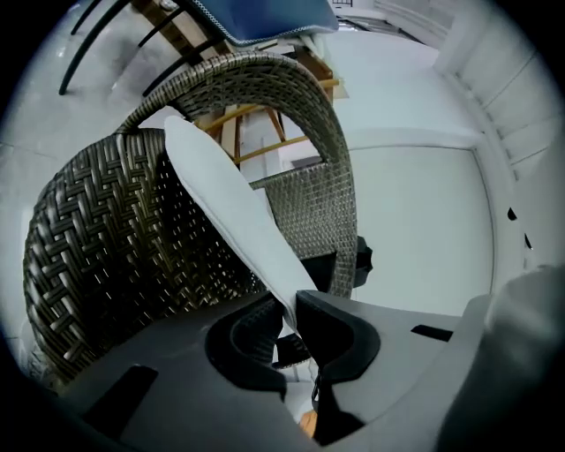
**Identify the one closer to the camera: the spot at (406, 177) or the spot at (356, 249). Answer in JSON.**
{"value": "spot at (356, 249)"}

**does the camera sit more than 50cm from the spot at (235, 124)
Answer in JSON.**
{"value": true}

**Straight-line distance, the spot at (271, 128) to the spot at (406, 177) (centimetres)? Answer in JSON.**
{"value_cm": 106.8}

**Distance from the spot at (343, 208) to the spot at (356, 249) (centimetres)? Answer in JSON.**
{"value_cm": 14.2}

**For this image, is the spot at (247, 161) less than 200cm away from the camera? Answer in JSON.**
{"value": true}

**please estimate depth for the spot at (369, 216)
Give it in centimetres. Answer in JSON.**
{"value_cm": 83.2}

**For the log: distance between the spot at (369, 216) and the spot at (247, 161) (centimetres)? Answer in JSON.**
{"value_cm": 91.1}

**I'd like the distance from the camera to the spot at (271, 128). Give it in centimetres. Answer in JSON.**
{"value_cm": 81.6}

